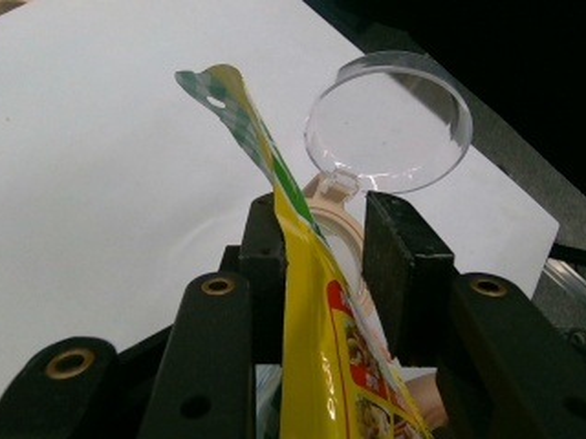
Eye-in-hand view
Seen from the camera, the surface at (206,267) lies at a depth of 11.5 inches.
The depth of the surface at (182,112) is 13.0 inches.
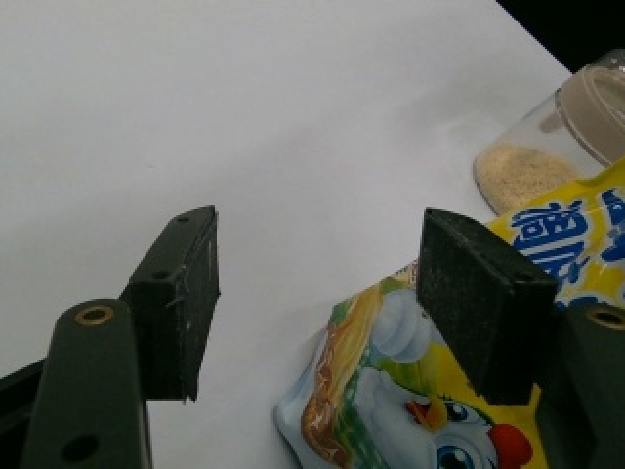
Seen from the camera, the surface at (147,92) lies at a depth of 9.6 inches.
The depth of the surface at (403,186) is 11.9 inches.
